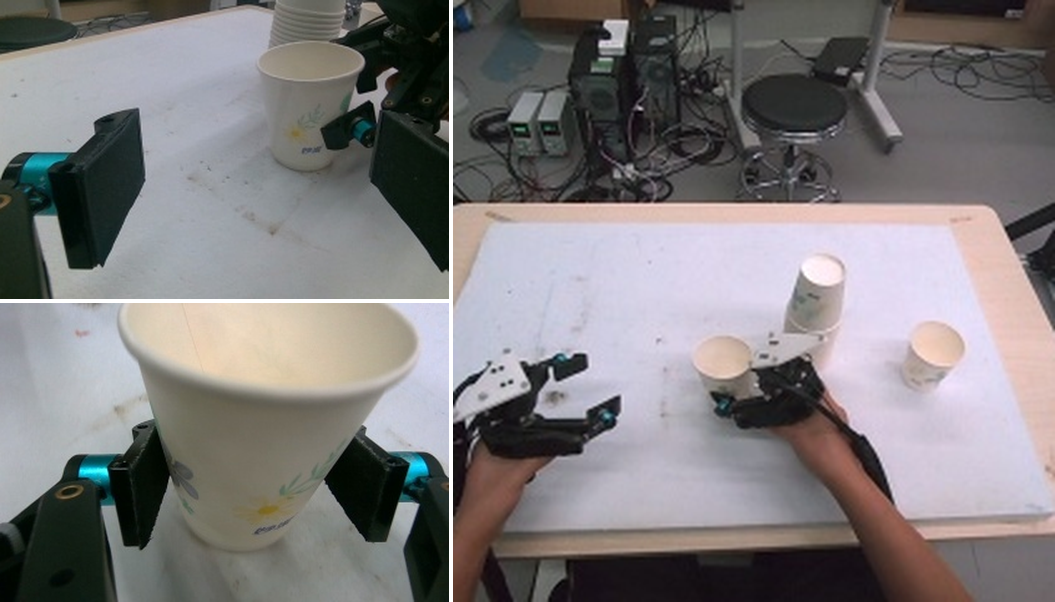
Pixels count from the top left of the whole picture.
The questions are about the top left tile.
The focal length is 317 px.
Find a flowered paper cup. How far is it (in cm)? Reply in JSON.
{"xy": [311, 106], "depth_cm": 21.4}
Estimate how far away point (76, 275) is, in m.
0.16
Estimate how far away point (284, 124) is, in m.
0.23
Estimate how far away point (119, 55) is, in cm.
41.1
